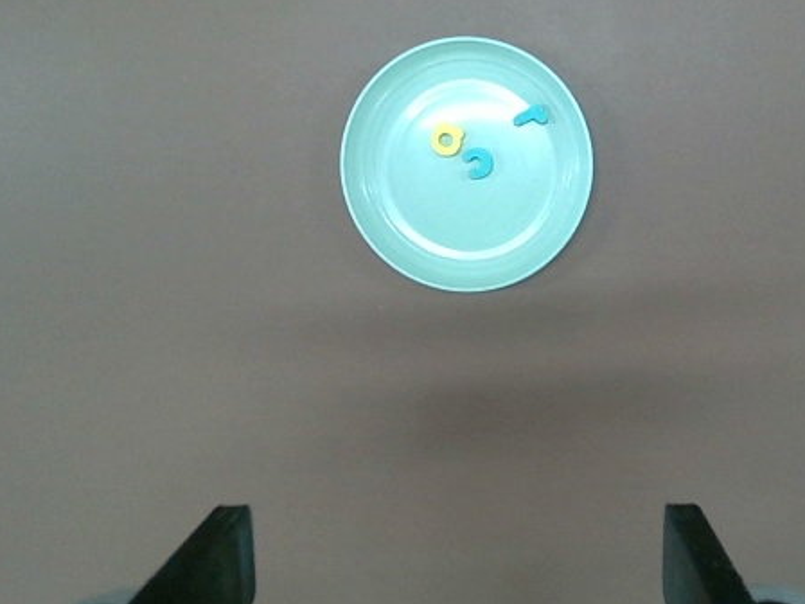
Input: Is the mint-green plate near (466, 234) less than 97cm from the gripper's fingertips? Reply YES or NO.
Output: YES
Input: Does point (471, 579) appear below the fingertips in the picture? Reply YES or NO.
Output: YES
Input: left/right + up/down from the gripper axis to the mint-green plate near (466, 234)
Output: left by 2.2cm and up by 4.4cm
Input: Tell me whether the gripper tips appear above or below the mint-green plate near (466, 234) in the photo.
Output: below
